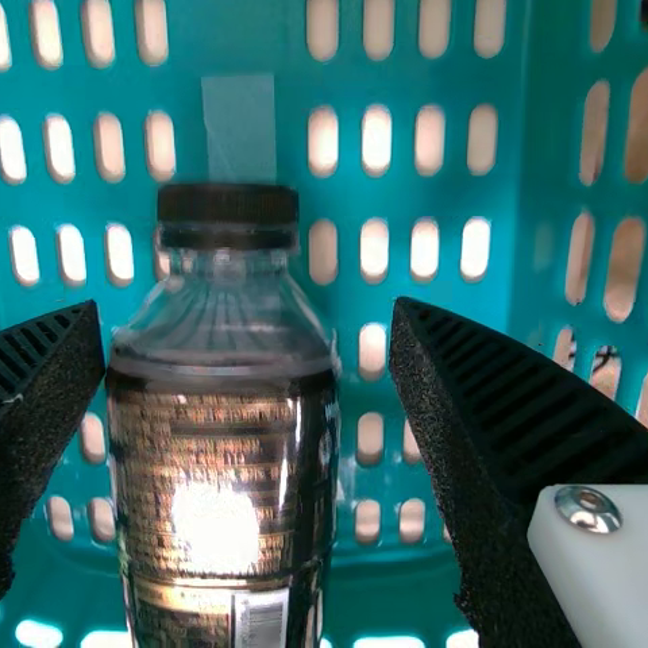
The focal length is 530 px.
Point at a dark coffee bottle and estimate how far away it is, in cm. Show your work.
Pixel: (212, 473)
Edges: (108, 415), (338, 415)
Span in the image = 338 − 108 = 230 px
Physical span ≈ 6.1 cm
Depth = focal length × physical span / span in the image = 530 × 6.1 / 230 = 14.1 cm
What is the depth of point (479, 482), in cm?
8.2
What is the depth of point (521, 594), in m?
0.070
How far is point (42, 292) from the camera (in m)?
0.197
